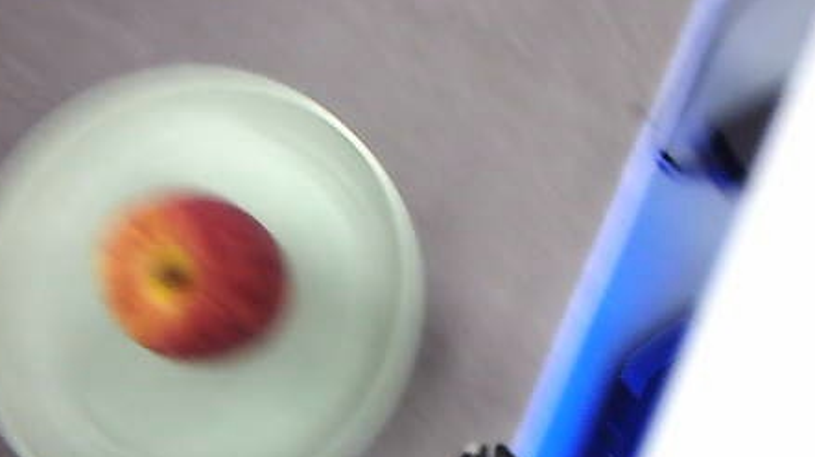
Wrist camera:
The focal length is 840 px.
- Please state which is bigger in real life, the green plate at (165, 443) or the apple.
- the green plate
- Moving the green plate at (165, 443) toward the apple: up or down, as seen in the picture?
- up
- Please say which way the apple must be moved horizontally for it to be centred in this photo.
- right
